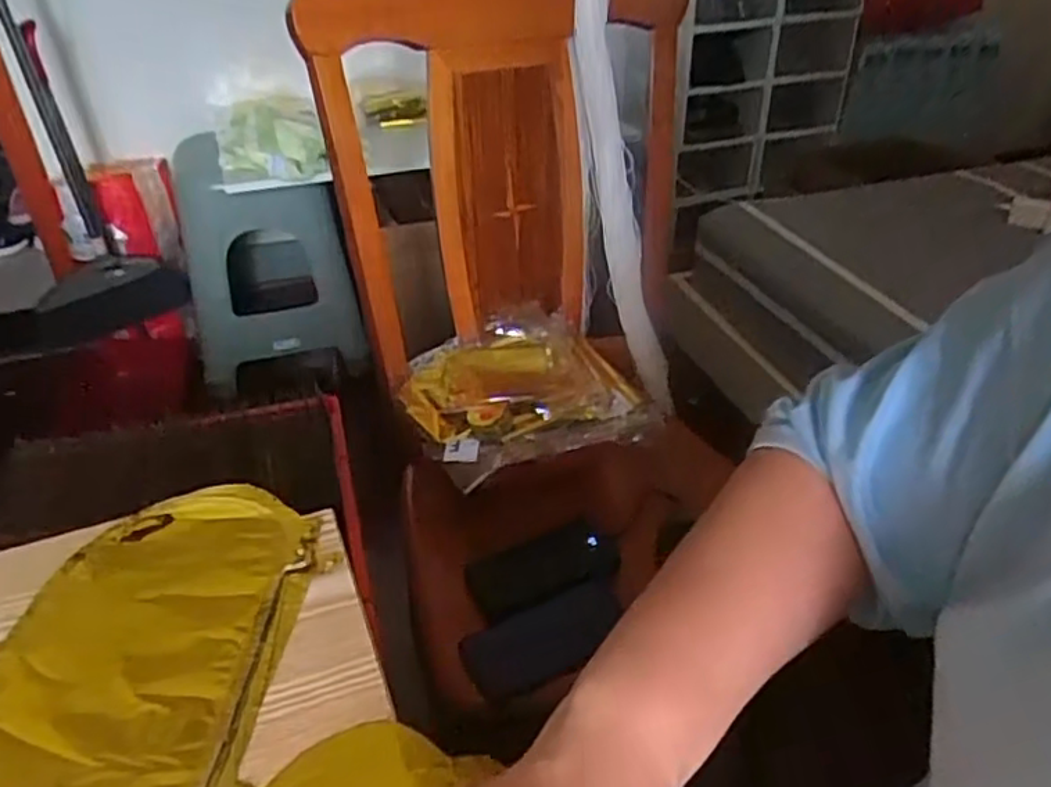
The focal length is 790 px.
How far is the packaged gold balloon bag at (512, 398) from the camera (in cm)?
97.2
